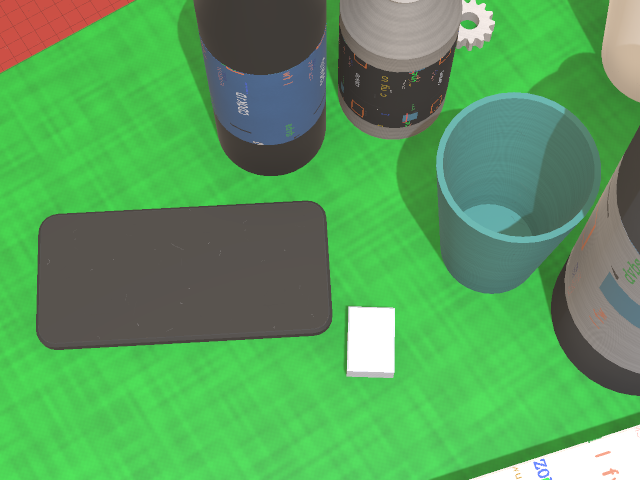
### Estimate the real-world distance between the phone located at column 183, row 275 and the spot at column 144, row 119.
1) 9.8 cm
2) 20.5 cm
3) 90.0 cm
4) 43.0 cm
1) 9.8 cm

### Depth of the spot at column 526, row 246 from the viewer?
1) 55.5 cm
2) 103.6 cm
1) 55.5 cm

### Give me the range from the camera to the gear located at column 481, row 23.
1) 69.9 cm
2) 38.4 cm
1) 69.9 cm

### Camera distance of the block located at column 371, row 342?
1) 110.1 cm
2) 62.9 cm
2) 62.9 cm

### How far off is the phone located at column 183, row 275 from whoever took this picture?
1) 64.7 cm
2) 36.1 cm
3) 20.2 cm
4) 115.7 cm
1) 64.7 cm

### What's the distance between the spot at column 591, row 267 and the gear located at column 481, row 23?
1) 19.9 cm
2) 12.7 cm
1) 19.9 cm

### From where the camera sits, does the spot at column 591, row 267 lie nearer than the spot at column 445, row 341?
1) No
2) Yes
2) Yes

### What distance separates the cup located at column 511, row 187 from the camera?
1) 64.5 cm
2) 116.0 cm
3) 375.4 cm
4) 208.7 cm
1) 64.5 cm

